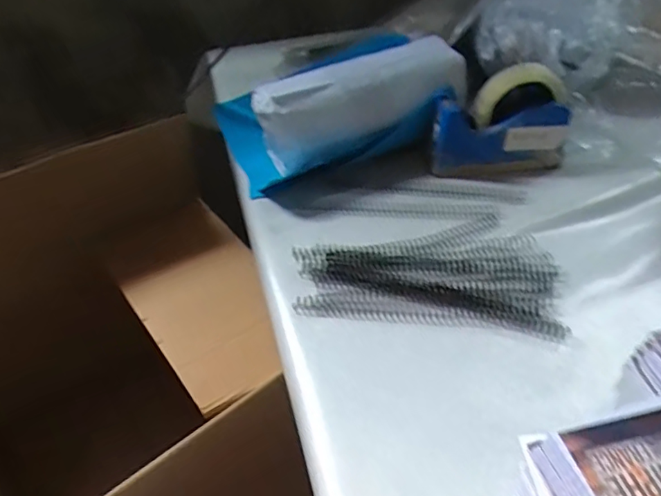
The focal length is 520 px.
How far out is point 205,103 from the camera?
80.1 centimetres

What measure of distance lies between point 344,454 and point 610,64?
22.50 inches

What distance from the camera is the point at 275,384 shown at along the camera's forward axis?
0.569 m

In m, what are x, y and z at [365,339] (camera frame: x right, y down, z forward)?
(0.032, 0.083, 0.477)

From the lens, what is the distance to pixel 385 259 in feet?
1.741

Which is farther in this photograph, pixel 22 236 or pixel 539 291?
pixel 22 236

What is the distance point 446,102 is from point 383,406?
35.5 centimetres

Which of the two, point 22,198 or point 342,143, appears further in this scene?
point 22,198

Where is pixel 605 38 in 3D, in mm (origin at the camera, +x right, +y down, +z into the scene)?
(323, -245, 614)

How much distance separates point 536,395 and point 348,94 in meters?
0.363

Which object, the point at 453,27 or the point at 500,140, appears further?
the point at 453,27

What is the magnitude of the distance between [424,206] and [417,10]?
0.280m

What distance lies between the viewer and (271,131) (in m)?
0.605

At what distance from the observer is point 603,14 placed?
1.965 ft

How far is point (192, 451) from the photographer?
53.3cm

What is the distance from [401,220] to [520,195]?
0.476ft

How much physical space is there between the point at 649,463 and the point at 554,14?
0.526 metres

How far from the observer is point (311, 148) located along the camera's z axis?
0.604 meters

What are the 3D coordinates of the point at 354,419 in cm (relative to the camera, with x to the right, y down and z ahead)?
(1.9, 13.9, 42.7)

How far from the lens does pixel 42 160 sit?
60.3 cm

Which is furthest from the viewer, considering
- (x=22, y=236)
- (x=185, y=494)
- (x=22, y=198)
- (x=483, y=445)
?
(x=22, y=236)

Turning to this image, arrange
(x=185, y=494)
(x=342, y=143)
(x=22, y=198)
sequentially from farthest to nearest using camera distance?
(x=22, y=198), (x=342, y=143), (x=185, y=494)

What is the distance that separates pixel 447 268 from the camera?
20.63 inches
